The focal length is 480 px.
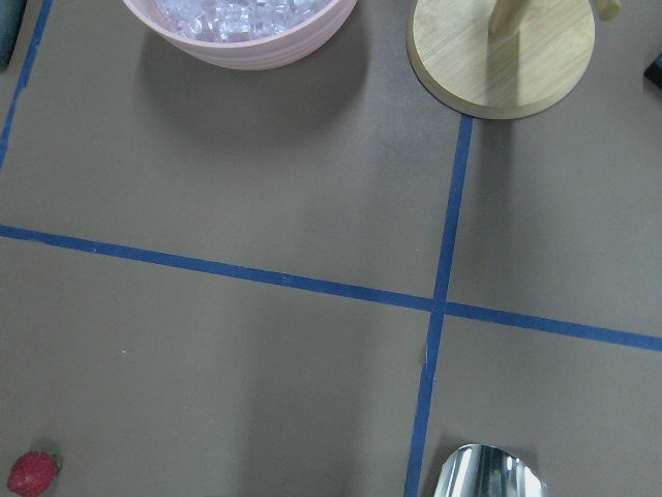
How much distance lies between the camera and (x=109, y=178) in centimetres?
41.5

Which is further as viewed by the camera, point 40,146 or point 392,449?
point 40,146

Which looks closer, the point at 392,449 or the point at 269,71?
the point at 392,449

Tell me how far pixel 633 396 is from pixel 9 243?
51.8cm

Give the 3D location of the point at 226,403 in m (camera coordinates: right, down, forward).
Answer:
(-0.084, 0.123, 0.376)

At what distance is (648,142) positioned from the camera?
0.379 m

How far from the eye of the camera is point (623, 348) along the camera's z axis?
14.02 inches

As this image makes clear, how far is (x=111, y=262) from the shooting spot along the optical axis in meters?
0.403

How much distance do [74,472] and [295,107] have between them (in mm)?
346

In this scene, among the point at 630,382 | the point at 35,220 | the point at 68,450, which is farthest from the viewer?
the point at 35,220

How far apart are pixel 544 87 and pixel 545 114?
0.021 metres

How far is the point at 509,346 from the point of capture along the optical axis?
36.4 centimetres

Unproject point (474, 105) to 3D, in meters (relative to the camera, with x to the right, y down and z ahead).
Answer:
(0.115, -0.115, 0.387)

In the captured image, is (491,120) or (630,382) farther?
(491,120)

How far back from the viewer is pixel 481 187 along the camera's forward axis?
1.263 feet

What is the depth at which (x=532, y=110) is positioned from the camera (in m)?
0.388

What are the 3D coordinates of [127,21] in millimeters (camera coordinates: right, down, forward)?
(-188, -208, 439)

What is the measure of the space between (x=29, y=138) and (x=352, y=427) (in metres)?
0.377

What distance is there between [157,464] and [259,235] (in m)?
0.196

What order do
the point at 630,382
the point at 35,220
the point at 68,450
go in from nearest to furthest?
the point at 630,382
the point at 68,450
the point at 35,220

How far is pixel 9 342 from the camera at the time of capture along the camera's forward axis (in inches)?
15.74

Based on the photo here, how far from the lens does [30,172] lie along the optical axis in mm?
423

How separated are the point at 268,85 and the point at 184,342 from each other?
0.228 m
